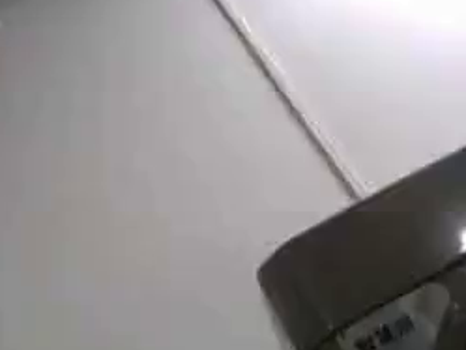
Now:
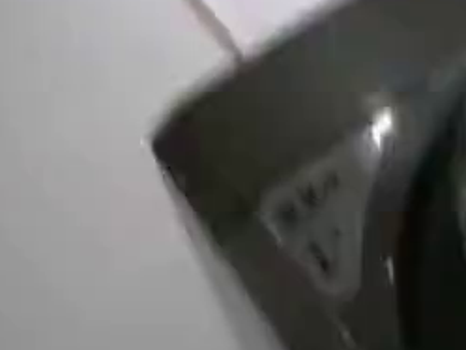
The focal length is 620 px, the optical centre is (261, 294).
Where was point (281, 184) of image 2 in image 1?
[364, 317]
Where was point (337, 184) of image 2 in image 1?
[411, 326]
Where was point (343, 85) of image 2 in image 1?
[421, 239]
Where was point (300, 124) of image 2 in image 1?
[382, 270]
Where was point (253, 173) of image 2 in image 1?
[340, 308]
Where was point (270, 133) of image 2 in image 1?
[356, 276]
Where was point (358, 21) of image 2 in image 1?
[438, 185]
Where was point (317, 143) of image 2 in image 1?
[395, 287]
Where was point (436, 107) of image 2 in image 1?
out of view
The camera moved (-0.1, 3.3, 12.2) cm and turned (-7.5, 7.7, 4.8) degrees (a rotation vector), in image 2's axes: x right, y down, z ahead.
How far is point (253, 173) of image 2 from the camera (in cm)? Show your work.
Match in image 1: (340, 308)
Lens distortion: small
Without the rotation = (340, 308) rotated by (7.5, -7.7, -4.8) degrees = (254, 224)
Parallax in y = 224 − 173 = 51 px
Pixels from centre = 224 − 294 = -70 px
Depth = (focal length × move down − pixels from centre × move ahead) ÷ parallax = (620 × 3.3 − (-70) × 12.2) ÷ 51 = (2046 − (-854)) ÷ 51 = 2900 ÷ 51 = 56.9 cm
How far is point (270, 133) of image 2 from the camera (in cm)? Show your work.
Match in image 1: (356, 276)
Lens distortion: small
Without the rotation = (356, 276) rotated by (7.5, -7.7, -4.8) degrees = (267, 190)
Parallax in y = 190 − 133 = 57 px
Pixels from centre = 190 − 294 = -104 px
Depth = (focal length × move down − pixels from centre × move ahead) ÷ parallax = (620 × 3.3 − (-104) × 12.2) ÷ 57 = (2046 − (-1268.8)) ÷ 57 = 3314.8 ÷ 57 = 58.2 cm
